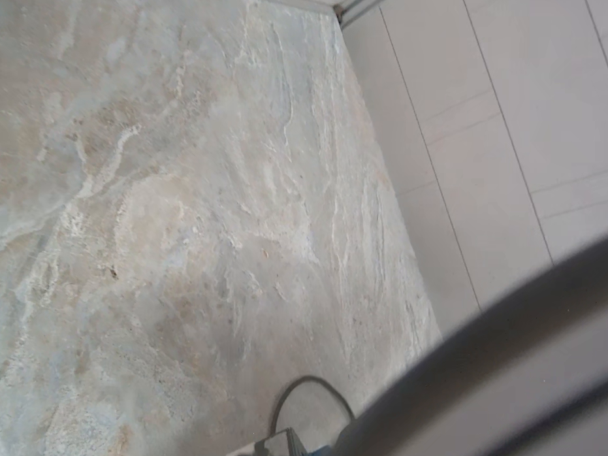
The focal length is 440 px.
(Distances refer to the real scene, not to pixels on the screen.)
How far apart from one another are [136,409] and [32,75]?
25.8cm

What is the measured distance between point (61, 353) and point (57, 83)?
0.656 feet

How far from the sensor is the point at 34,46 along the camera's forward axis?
331 millimetres

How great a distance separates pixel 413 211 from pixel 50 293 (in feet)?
2.092

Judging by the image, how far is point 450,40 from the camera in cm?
72.1

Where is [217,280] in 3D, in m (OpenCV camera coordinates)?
(-0.086, 0.048, 0.417)

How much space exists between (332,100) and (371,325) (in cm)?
31.0

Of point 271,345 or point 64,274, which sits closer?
point 64,274

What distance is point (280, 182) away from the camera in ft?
1.721

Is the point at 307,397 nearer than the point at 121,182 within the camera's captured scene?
No

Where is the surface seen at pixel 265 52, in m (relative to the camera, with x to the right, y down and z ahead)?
(-0.054, -0.212, 0.564)

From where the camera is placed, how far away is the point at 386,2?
2.506 ft

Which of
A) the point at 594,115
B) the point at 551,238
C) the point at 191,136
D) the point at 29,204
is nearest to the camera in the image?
the point at 29,204

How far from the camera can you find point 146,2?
430mm

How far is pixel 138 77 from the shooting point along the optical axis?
401 mm

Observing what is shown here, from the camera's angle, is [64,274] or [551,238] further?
[551,238]

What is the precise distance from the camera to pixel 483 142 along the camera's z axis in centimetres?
72.4

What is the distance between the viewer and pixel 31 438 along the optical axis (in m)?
0.270

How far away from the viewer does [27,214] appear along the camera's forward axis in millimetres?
298

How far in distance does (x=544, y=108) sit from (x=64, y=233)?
65.5 centimetres

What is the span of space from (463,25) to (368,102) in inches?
7.39

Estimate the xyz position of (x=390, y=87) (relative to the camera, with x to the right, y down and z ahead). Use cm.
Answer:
(14.7, -23.0, 78.8)

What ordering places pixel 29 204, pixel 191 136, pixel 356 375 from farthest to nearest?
pixel 356 375, pixel 191 136, pixel 29 204
